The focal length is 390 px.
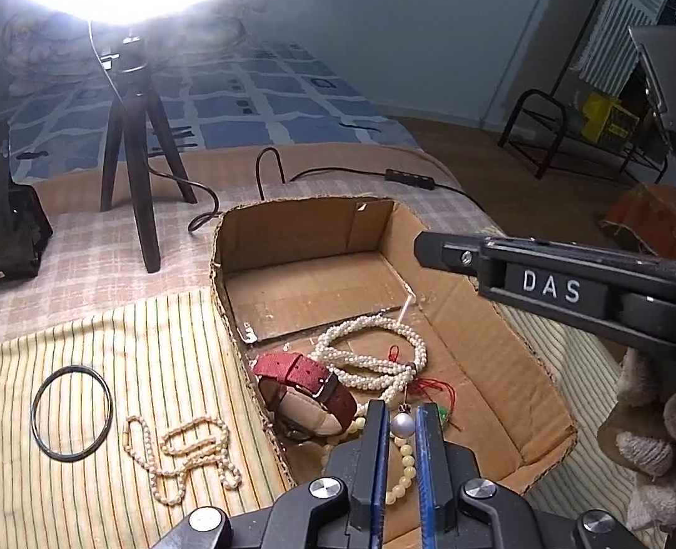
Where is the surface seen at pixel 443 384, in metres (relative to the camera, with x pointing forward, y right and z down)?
(0.275, 0.078, 0.082)

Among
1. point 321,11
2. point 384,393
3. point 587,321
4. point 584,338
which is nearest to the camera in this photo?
point 587,321

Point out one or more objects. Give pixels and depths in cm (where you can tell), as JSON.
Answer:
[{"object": "dark bangle", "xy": [72, 410]}, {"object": "red-strapped watch", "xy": [305, 390], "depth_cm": 19.6}, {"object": "cream bead bracelet", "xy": [406, 474]}, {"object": "black tripod", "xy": [133, 165], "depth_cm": 29.3}, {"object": "white pearl strand", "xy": [374, 359]}, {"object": "shallow cardboard box", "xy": [480, 352], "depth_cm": 27.5}]

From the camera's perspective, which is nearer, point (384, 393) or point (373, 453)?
point (373, 453)

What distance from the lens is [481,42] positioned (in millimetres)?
1619

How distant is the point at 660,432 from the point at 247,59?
47.81 inches

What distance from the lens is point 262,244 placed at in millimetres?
324

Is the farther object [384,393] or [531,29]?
[531,29]

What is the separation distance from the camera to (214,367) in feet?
0.85

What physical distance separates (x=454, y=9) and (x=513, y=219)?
1.09 meters

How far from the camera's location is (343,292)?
0.33 m

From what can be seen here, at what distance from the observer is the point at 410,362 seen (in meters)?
0.29

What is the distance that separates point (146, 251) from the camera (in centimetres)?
32.5

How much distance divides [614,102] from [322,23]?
1528 millimetres

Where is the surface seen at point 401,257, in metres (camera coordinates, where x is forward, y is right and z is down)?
(0.352, 0.058, -0.016)

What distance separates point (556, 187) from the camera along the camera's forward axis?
161.1 cm

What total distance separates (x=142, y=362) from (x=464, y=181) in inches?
54.52

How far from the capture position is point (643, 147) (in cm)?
182.5
